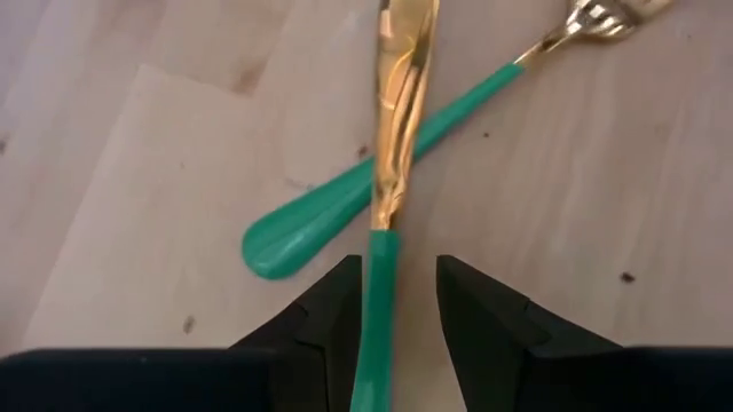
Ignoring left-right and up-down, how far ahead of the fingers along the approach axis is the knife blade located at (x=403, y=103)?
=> 1.1 in or so.
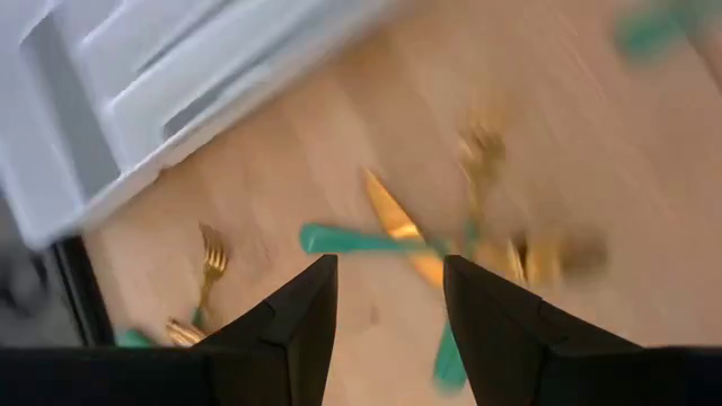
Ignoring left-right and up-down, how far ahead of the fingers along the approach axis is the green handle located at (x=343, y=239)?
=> 5.6 in or so.
